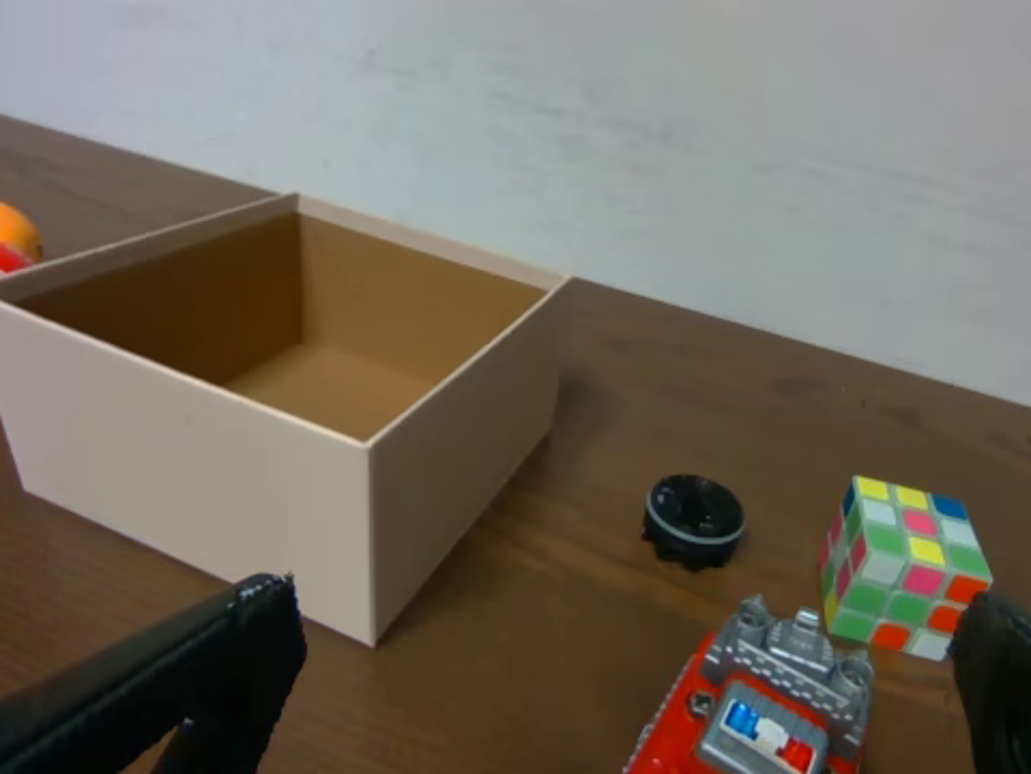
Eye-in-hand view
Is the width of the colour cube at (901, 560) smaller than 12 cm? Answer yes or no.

Yes.

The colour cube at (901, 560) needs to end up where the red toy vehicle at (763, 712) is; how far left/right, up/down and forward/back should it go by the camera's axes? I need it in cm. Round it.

8 cm to the left, 2 cm down, 9 cm back.

